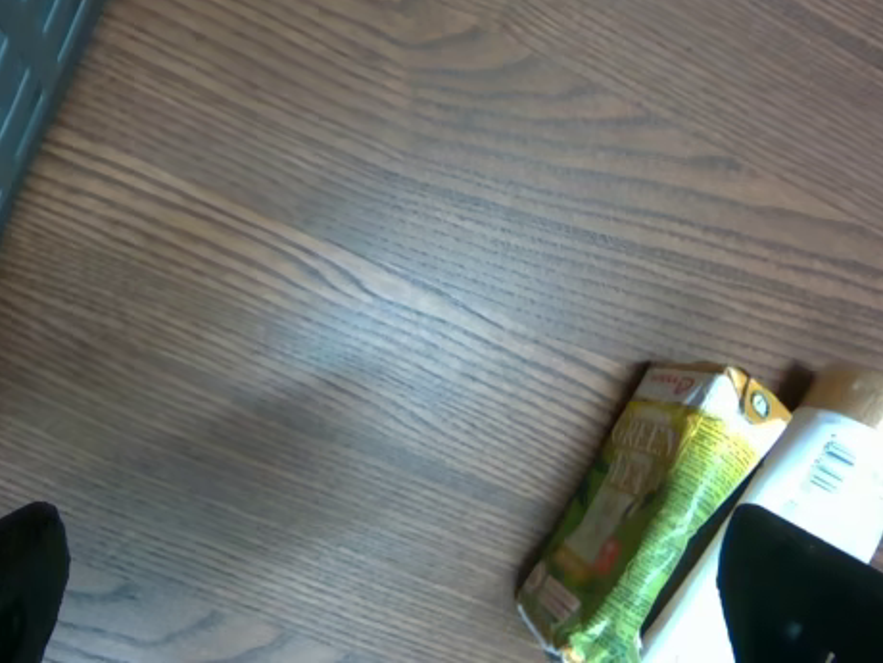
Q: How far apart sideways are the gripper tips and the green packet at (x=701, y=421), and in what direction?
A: Right by 4.9 in.
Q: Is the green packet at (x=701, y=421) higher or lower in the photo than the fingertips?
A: Higher.
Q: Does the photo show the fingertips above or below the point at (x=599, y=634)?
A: Above.
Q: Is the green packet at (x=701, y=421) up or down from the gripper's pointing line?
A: Down.
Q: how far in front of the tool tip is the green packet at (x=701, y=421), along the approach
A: 5.1 in.
